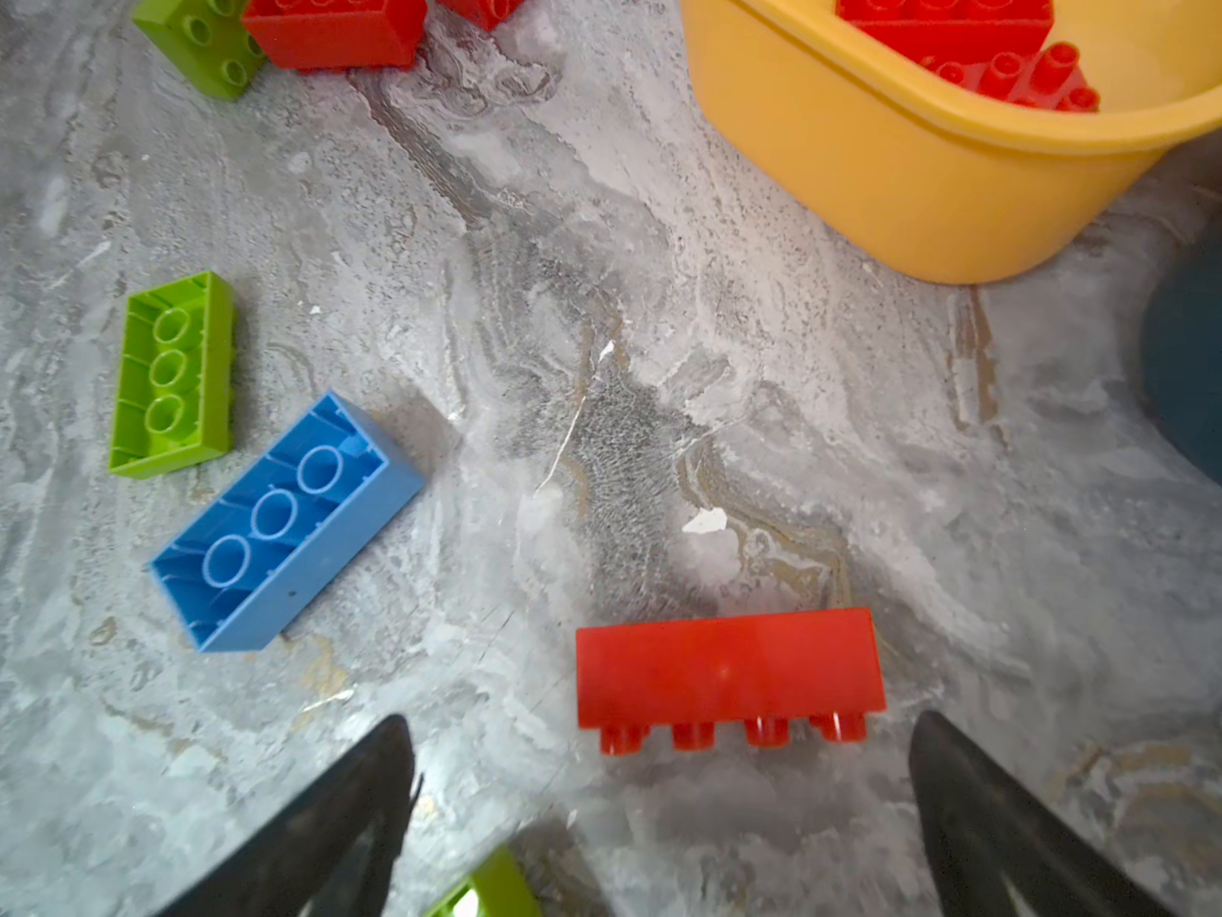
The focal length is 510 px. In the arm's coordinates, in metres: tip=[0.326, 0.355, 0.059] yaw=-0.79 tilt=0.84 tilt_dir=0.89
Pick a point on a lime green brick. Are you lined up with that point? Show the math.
Lime green brick: at (172, 403)
Going straight down, the gripper lands at: (676, 735)
Error right in the image ≈ -0.174 m
Error up in the image ≈ 0.089 m
Image right, in the arm's axes = (cos(yaw), sin(yaw)) = (cos(-0.79), sin(-0.79)) = (0.704, -0.710)
Image up, in the arm's axes = (-sin(yaw), cos(yaw)) = (0.710, 0.704)
Move = error right · image right + error up · image up = -0.174 · (0.704, -0.710) + 0.089 · (0.710, 0.704) = (-0.059, 0.186) m
New position = tip + move = (0.326, 0.355) + (-0.059, 0.186) = (0.267, 0.541) m
Length of the move = √((-0.059)² + 0.186²) = 0.195 m
Lined up (within 0.02 m)? 0.195 ≥ 0.02, so no
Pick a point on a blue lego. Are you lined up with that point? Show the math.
Blue lego: at (290, 523)
Going straight down, the gripper lands at: (676, 735)
Error right in the image ≈ -0.110 m
Error up in the image ≈ 0.047 m
Image right, in the arm's axes = (cos(yaw), sin(yaw)) = (cos(-0.79), sin(-0.79)) = (0.704, -0.710)
Image up, in the arm's axes = (-sin(yaw), cos(yaw)) = (0.710, 0.704)
Move = error right · image right + error up · image up = -0.110 · (0.704, -0.710) + 0.047 · (0.710, 0.704) = (-0.044, 0.111) m
New position = tip + move = (0.326, 0.355) + (-0.044, 0.111) = (0.282, 0.466) m
Length of the move = √((-0.044)² + 0.111²) = 0.119 m
Lined up (within 0.02 m)? 0.119 ≥ 0.02, so no
